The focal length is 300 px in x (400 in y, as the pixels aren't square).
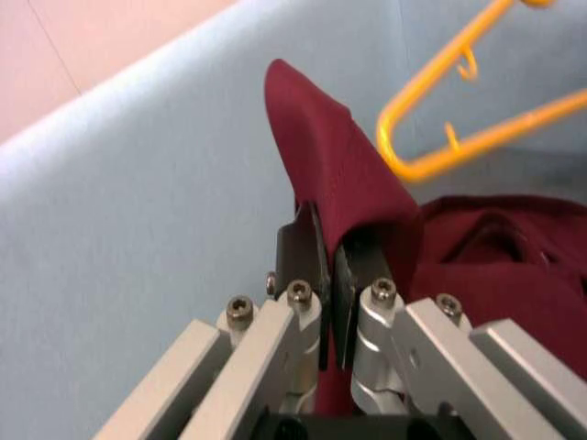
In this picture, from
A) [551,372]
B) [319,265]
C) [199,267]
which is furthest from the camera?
[199,267]

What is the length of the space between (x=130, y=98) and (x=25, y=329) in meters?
0.242

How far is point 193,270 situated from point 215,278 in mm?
37

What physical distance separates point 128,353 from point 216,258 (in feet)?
0.510

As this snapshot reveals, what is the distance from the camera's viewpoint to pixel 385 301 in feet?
0.300

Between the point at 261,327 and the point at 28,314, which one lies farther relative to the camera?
the point at 28,314

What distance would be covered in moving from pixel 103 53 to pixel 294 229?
48.0 cm

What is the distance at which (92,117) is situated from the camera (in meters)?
0.378

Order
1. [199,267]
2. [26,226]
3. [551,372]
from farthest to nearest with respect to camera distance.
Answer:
[199,267]
[26,226]
[551,372]

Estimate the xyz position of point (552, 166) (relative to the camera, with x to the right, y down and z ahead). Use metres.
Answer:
(0.469, -0.077, 0.530)

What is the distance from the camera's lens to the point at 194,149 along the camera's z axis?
43.2cm

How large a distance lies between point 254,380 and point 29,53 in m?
0.521

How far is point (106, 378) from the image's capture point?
0.399m

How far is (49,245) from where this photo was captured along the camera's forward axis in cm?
34.7

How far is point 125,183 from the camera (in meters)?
0.387

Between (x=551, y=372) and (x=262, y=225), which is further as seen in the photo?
(x=262, y=225)

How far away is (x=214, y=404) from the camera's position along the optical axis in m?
0.061

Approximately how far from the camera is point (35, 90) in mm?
412

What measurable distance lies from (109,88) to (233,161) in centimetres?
18.1

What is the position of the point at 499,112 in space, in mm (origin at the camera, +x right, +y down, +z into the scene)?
(403, -162, 571)

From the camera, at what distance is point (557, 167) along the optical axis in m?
0.526

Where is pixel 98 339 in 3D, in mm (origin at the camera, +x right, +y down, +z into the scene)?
(-252, 114, 387)

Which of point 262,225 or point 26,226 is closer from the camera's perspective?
point 26,226
